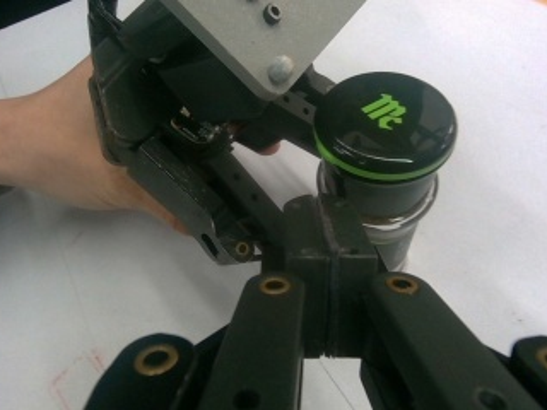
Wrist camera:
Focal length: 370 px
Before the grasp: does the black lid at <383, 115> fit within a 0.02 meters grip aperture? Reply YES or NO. NO
